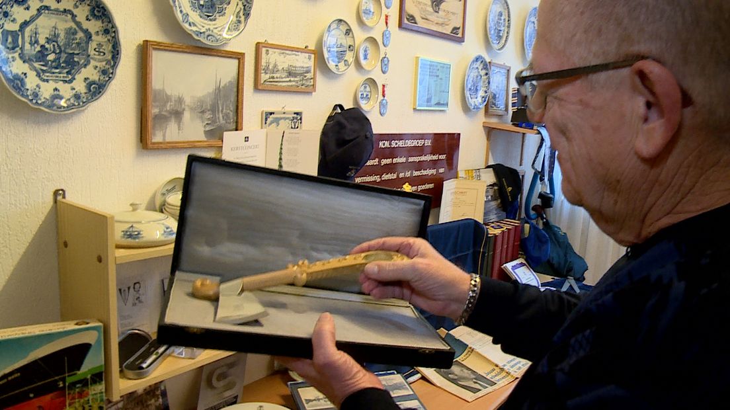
Depth check: which is nearer the camera, the black presentation case or the man's glasses?
Answer: the man's glasses
what's the real distance the magazine @ column 475, row 366 to the black presentation case @ column 280, row 239
Round it. Spell it out.
Answer: sixty-eight centimetres
How long is the man's glasses physically? Round it. Spell it out.
Answer: fifteen centimetres
